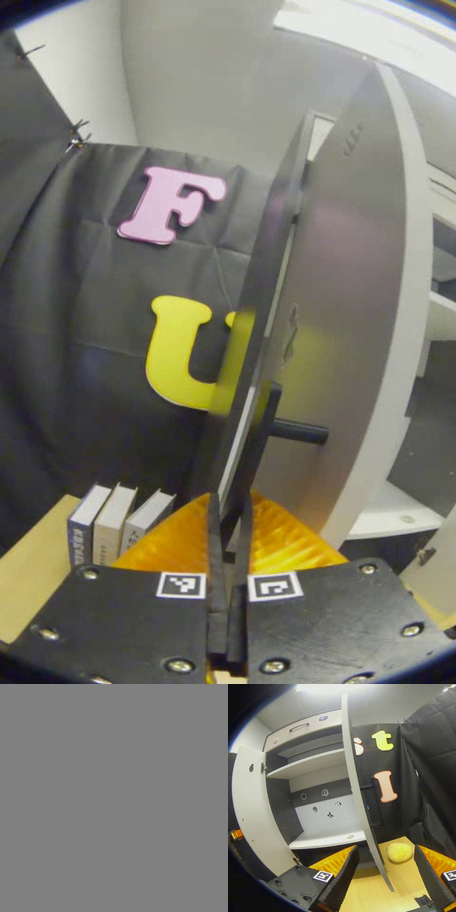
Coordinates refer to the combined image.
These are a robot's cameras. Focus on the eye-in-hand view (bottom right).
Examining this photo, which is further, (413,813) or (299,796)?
(413,813)

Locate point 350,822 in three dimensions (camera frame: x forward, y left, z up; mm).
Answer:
(717, -49, -179)

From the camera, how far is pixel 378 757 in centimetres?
91.9

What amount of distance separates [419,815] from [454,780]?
579mm

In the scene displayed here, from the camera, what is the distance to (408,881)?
0.38 m

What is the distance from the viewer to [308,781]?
2.343 ft

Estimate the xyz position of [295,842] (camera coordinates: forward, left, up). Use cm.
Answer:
(60.5, 31.2, -28.6)

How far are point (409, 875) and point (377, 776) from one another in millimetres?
896

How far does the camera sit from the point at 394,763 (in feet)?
2.98

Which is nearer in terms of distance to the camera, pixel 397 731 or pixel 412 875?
pixel 412 875

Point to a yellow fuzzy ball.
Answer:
(399, 852)

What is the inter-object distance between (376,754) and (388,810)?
0.60 metres

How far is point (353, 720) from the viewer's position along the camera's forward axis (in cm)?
96.4

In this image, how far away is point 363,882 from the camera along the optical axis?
546mm

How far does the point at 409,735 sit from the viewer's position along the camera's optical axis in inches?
29.60

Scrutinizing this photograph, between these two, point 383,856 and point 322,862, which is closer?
point 322,862

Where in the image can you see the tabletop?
(375, 892)

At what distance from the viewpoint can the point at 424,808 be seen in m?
0.83

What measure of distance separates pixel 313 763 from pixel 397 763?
767mm
